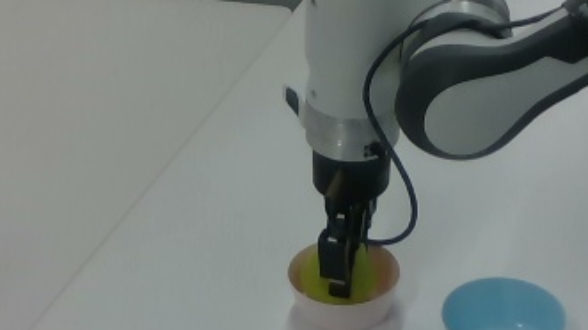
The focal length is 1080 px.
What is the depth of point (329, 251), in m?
1.01
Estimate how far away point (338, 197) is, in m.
1.01
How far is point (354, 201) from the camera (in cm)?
100.6
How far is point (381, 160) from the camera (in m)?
0.99
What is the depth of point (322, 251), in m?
1.02
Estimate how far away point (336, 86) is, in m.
0.92
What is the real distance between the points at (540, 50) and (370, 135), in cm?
19.1
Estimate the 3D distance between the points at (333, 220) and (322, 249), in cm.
3.1
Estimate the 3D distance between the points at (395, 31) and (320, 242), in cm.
21.6
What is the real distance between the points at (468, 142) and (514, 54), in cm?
7.6
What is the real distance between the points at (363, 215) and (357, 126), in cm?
12.1
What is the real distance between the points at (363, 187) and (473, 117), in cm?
18.9
